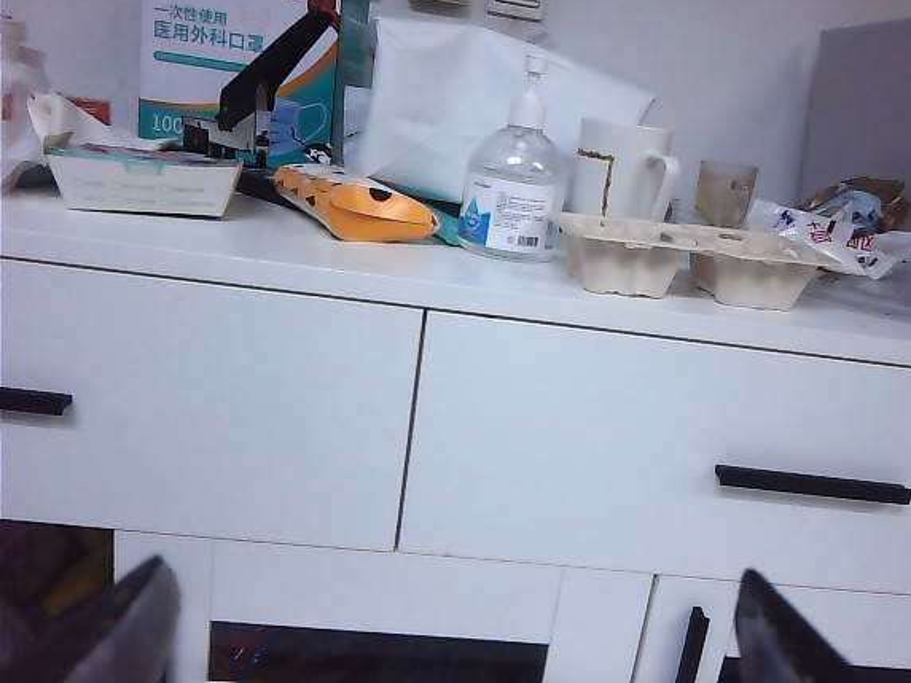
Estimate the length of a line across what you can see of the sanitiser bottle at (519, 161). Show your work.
Physical size: about 16.1 cm
Edge pixels: (503, 256), (537, 57)
Size in the image = sqrt((537 - 503)^2 + (256 - 57)^2) = 202 px
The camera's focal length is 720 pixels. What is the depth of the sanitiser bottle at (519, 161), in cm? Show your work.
Distance from the camera = focal length * physical size / size in the image = 720 * 16.1 / 202 = 57.4 cm
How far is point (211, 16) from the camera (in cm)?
87.5
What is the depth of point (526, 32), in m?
1.136
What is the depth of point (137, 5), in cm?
105.7
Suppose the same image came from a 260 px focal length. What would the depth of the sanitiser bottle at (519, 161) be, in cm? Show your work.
Distance from the camera = focal length * physical size / size in the image = 260 * 16.1 / 202 = 20.7 cm
